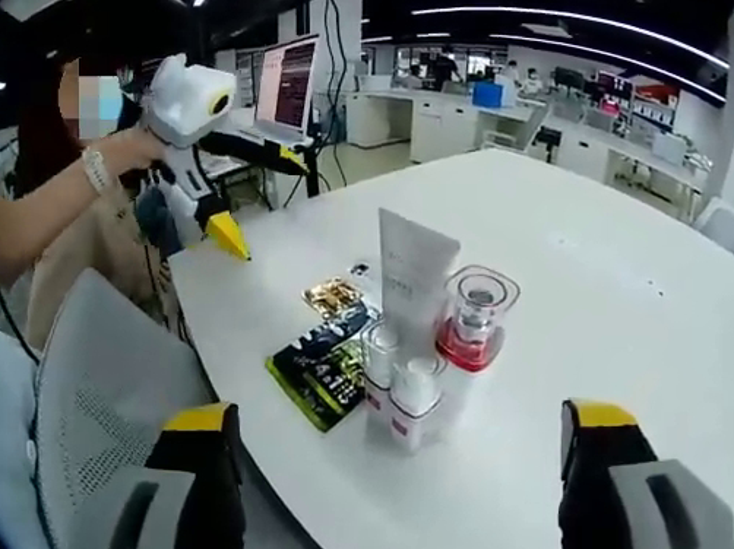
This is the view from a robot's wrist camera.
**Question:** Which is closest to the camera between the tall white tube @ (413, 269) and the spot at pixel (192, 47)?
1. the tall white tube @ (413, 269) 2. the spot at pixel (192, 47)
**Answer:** 1

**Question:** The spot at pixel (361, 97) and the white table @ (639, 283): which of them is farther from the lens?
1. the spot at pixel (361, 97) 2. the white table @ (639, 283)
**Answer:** 1

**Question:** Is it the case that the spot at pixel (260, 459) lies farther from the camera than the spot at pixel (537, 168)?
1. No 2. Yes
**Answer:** 1

